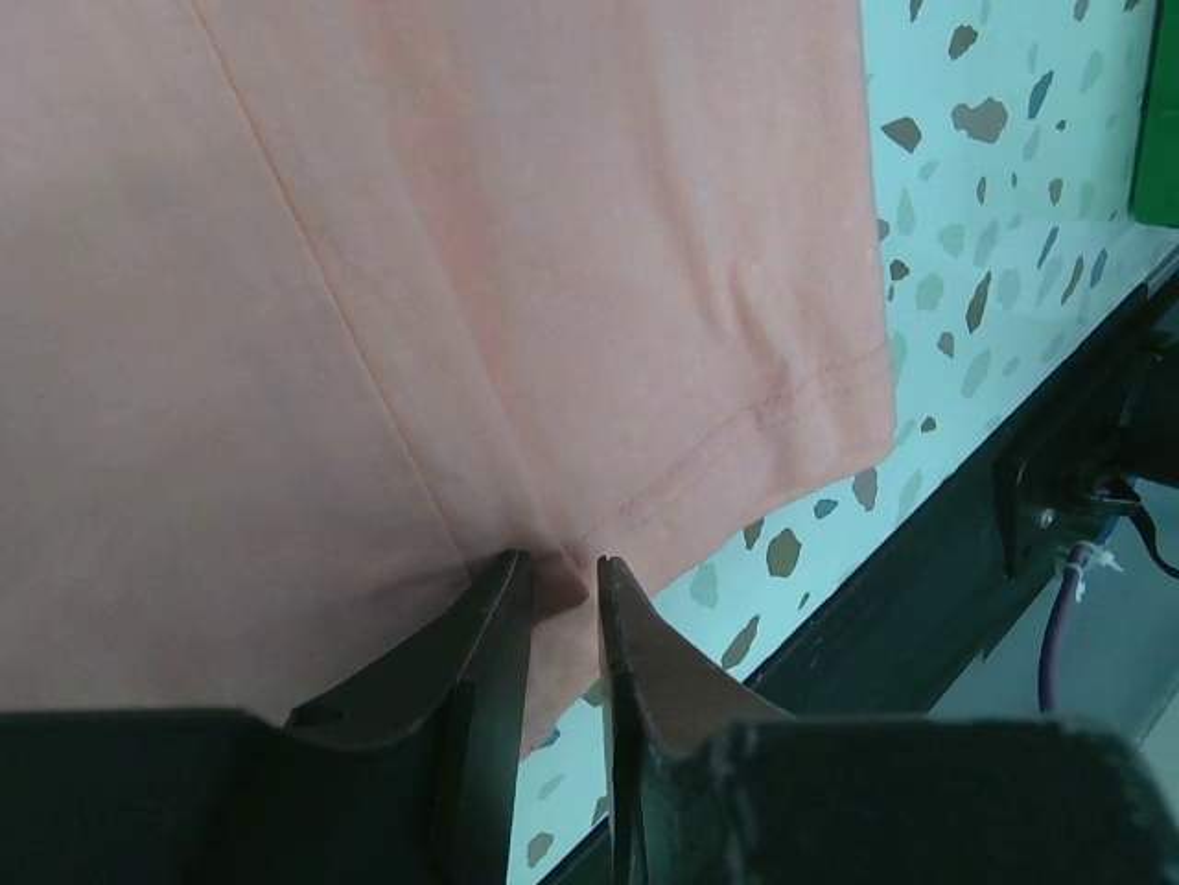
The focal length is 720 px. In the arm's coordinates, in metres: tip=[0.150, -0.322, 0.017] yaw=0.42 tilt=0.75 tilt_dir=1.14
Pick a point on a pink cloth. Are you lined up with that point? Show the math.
Pink cloth: pixel (395, 290)
Going straight down, the gripper lands at: (545, 554)
Offset right in the image ≈ -0.027 m
Offset up in the image ≈ 0.058 m
Image right, in the arm's axes = (cos(yaw), sin(yaw)) = (cos(0.42), sin(0.42)) = (0.913, 0.408)
Image up, in the arm's axes = (-sin(yaw), cos(yaw)) = (-0.408, 0.913)
Move = offset right × image right + offset up × image up = -0.027 × (0.913, 0.408) + 0.058 × (-0.408, 0.913) = (-0.048, 0.042) m
Goal = tip + move = (0.150, -0.322) + (-0.048, 0.042) = (0.102, -0.280) m
Distance to move = √((-0.048)² + 0.042²) = 0.064 m
Lined up (within 0.02 m)? 0.064 ≥ 0.02, so no
